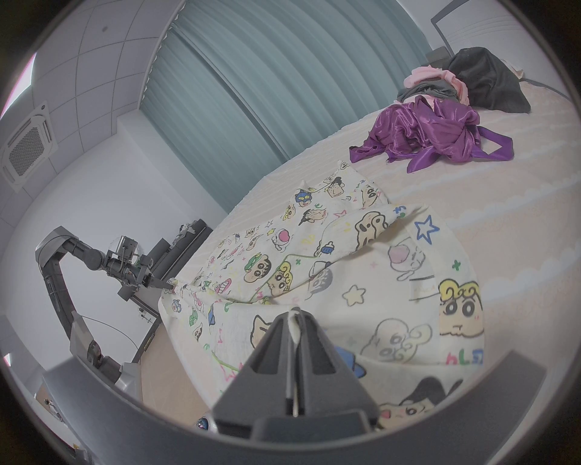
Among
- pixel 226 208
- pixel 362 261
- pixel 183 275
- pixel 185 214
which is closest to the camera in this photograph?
pixel 362 261

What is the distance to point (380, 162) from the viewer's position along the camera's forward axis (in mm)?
281

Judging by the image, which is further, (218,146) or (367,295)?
(218,146)

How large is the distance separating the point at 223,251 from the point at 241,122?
1622 mm

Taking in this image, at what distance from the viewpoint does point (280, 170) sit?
116.0 cm

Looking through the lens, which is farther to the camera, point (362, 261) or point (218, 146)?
point (218, 146)

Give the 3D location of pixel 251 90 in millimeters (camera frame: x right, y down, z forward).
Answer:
(-385, -1418, 1208)

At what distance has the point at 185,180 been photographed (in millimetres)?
2198

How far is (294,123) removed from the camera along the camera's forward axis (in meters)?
1.346

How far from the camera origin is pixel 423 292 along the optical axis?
92 mm

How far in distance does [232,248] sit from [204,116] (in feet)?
6.567

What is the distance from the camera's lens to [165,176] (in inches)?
77.85

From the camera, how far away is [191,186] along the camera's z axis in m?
2.267

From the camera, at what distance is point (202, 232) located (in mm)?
2243

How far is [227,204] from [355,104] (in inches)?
90.24

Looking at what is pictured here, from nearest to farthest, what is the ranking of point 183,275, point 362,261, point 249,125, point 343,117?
point 362,261 < point 183,275 < point 343,117 < point 249,125

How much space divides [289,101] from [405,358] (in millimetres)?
1734

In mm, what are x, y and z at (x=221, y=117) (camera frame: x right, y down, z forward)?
(-793, -1332, 1465)

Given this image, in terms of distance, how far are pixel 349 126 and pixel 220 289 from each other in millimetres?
1126

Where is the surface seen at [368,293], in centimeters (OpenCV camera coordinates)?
(7.1, 5.6, 12.8)

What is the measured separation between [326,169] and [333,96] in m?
1.172

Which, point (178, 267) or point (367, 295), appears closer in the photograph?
point (367, 295)

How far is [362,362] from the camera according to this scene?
8.4 centimetres
